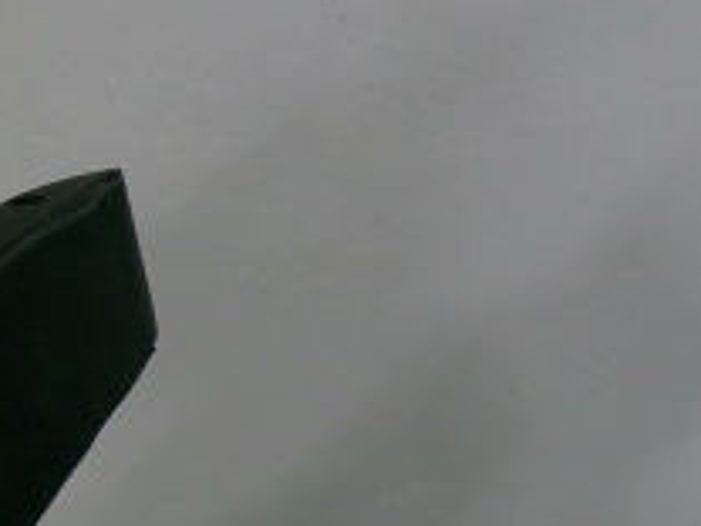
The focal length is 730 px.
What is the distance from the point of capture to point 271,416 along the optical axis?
0.156 metres

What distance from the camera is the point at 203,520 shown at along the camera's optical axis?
0.150m

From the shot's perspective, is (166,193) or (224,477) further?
(166,193)

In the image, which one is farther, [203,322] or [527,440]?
[203,322]

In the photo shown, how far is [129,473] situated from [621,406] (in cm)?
10.1

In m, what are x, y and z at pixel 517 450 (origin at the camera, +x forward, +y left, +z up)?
(0.144, -0.034, -0.038)

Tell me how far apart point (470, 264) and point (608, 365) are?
0.037 meters

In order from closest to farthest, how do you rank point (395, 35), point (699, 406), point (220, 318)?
1. point (699, 406)
2. point (220, 318)
3. point (395, 35)

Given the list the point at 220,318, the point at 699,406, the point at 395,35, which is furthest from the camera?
the point at 395,35

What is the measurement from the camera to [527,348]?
152 millimetres

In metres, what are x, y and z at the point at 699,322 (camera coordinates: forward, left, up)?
(0.147, -0.075, -0.013)

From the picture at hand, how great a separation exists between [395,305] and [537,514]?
5.3cm

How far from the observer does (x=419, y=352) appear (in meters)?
0.156

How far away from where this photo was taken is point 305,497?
0.148m

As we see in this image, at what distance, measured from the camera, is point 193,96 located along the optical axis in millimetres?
192

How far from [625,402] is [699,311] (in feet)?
0.087

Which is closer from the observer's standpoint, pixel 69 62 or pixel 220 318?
pixel 220 318

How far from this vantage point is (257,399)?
0.518 ft

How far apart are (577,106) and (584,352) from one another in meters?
0.062

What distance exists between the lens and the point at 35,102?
0.199 metres

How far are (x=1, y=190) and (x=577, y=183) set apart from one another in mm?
137

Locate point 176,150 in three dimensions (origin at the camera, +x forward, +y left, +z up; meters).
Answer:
(0.186, 0.041, 0.027)

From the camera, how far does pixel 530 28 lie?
0.605 feet
